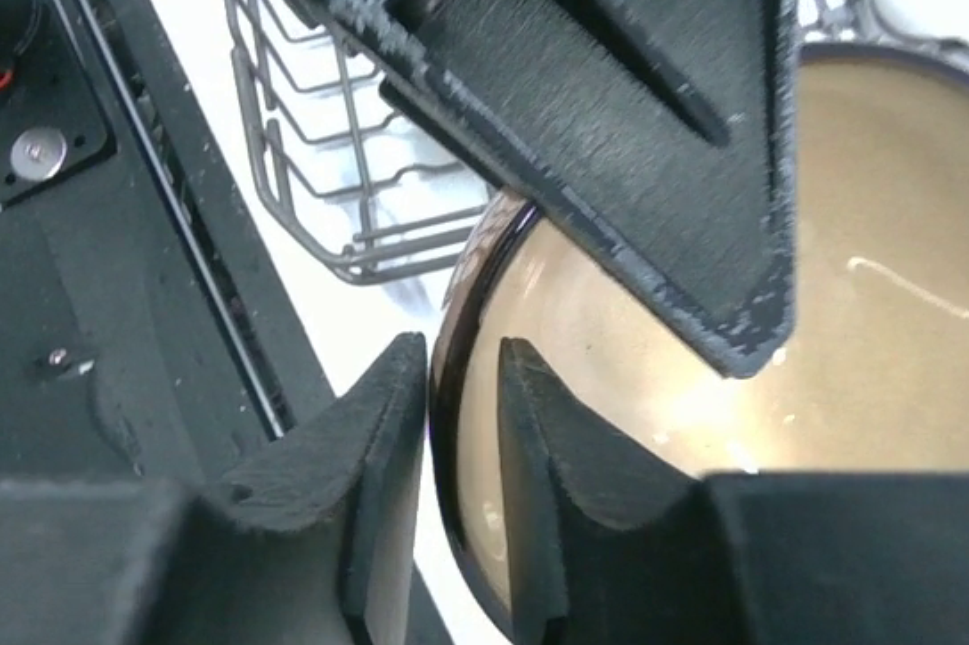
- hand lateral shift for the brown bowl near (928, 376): right: 10 centimeters
